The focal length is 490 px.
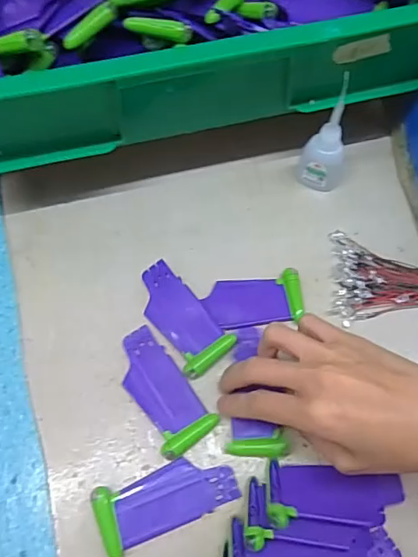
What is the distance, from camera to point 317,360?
0.975 ft

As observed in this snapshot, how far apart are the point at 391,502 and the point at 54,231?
31.6 cm

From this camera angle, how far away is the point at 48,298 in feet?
1.25

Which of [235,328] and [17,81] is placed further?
[235,328]

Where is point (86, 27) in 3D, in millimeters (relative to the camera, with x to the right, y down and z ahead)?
(-79, -164, 322)

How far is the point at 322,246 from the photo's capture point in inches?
15.67

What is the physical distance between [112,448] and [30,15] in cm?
29.1

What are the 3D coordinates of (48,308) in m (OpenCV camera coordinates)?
(-0.121, 0.022, 0.377)

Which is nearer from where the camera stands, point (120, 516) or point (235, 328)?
point (120, 516)

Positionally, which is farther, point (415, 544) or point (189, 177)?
point (189, 177)

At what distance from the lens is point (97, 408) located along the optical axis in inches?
13.83

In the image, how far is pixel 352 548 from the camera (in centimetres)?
30.6

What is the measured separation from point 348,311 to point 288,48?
19.0 centimetres

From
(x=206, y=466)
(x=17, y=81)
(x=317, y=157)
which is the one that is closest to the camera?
(x=17, y=81)

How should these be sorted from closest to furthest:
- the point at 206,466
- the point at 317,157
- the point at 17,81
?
the point at 17,81, the point at 206,466, the point at 317,157

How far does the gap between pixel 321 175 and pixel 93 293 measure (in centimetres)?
20.6

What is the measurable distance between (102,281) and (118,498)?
0.15 meters

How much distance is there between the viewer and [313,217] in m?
0.41

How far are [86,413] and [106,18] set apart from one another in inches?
10.54

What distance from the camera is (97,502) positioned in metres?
0.32

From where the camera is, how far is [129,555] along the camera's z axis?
1.035 feet

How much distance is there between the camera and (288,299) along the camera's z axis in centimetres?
37.3

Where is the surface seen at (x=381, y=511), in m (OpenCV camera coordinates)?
(0.113, 0.152, 0.318)
